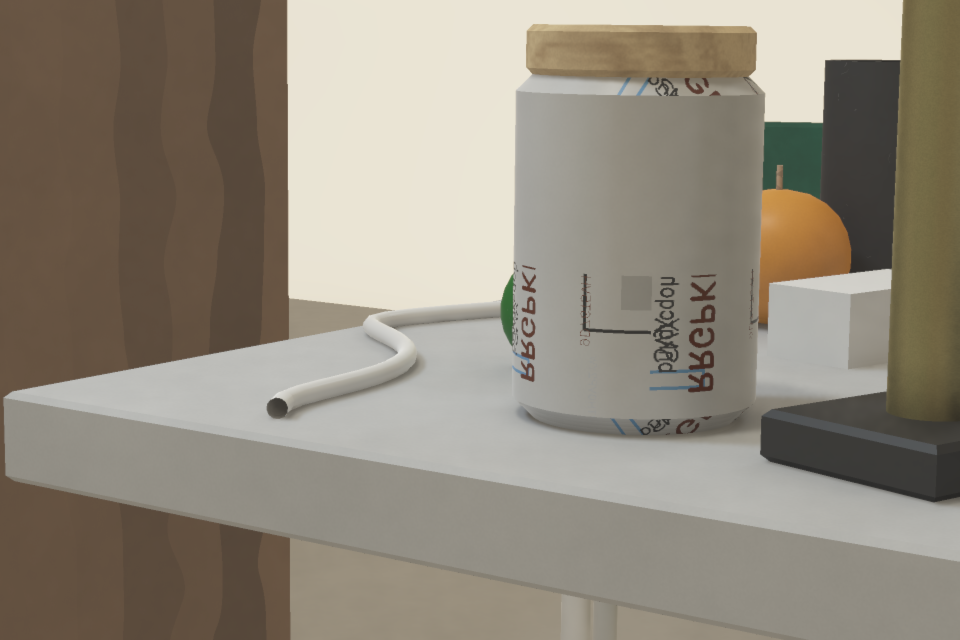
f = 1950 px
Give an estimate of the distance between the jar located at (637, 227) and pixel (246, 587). roughly 74.7 centimeters
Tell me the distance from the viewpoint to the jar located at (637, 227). roughly 56.5 centimeters
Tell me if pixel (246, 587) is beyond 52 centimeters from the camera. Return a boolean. true
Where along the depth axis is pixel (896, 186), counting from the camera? roughly 53.2 centimeters
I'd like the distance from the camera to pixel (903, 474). roughly 50.5 centimeters
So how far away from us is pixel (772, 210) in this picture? roughly 77.7 centimeters
